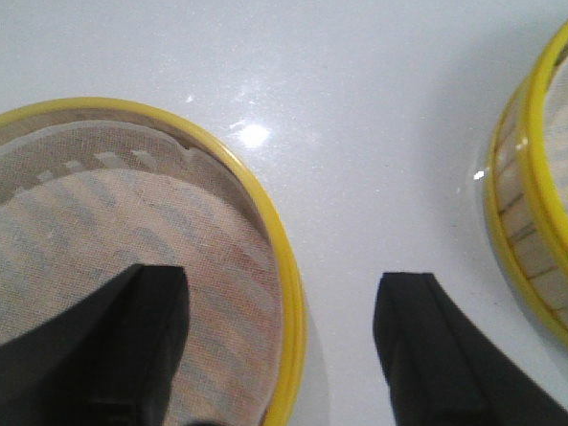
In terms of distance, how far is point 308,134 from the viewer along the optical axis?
0.296m

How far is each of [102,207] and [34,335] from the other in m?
0.201

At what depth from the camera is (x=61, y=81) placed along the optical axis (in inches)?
12.75

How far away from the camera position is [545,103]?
0.791ft

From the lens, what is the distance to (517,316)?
25.3 cm

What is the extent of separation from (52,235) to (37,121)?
63 millimetres

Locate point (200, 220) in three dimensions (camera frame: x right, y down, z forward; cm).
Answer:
(-4.7, 0.4, 26.3)

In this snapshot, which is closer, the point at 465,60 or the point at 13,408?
the point at 13,408

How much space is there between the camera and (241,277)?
0.828ft

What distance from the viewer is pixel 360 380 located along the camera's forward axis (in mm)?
251

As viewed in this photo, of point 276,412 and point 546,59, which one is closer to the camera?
point 276,412

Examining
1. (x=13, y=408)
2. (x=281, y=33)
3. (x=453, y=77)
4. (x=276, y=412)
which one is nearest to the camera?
(x=13, y=408)

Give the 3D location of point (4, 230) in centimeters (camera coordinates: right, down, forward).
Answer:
(-15.8, 1.0, 26.8)

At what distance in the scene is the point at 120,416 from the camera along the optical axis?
0.075 metres

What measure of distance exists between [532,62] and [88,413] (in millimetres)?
318

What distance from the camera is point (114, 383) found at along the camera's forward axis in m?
0.078

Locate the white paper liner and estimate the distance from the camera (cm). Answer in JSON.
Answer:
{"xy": [101, 243], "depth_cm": 26.5}

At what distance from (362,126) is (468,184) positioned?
0.072m
